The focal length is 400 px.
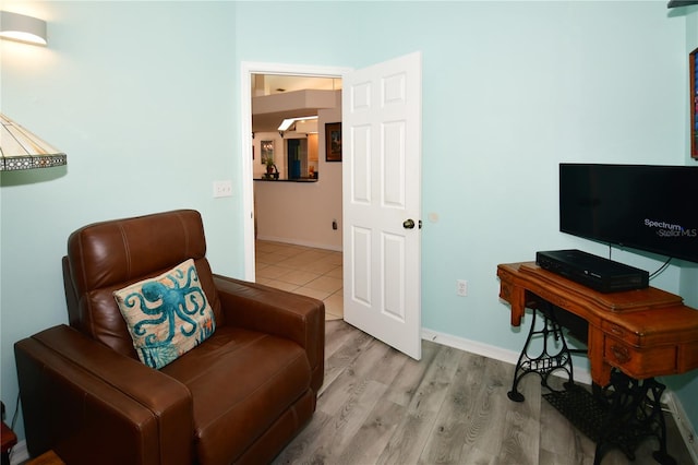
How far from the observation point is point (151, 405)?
1.21 m

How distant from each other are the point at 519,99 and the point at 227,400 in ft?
7.51

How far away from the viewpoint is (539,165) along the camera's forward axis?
2451mm

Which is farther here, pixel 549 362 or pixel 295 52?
pixel 295 52

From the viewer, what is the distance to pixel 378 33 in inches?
118

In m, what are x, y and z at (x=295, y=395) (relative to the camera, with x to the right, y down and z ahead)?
(-0.24, 0.72, 1.78)

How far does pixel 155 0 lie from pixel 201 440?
7.42 feet

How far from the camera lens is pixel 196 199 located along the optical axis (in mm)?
2613

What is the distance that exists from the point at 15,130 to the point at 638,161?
2.74 meters

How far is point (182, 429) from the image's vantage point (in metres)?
1.27

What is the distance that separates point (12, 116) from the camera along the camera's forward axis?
1.71 meters

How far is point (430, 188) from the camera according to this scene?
288 cm

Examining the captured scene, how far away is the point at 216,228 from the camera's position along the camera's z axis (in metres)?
2.79

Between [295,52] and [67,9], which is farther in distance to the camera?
[295,52]

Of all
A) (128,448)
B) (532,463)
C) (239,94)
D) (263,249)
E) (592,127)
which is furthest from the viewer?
(263,249)

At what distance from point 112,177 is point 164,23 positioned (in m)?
0.95

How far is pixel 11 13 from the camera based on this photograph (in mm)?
1579

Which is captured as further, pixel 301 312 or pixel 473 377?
pixel 473 377

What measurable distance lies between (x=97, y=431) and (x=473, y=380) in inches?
78.2

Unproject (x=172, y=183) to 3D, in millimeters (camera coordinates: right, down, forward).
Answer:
(-1061, -292, 2432)

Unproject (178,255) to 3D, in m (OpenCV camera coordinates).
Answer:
(-0.86, 0.12, 2.04)

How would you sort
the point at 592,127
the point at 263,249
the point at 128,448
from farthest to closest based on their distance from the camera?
the point at 263,249 > the point at 592,127 > the point at 128,448

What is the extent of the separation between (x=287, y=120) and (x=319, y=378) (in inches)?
224
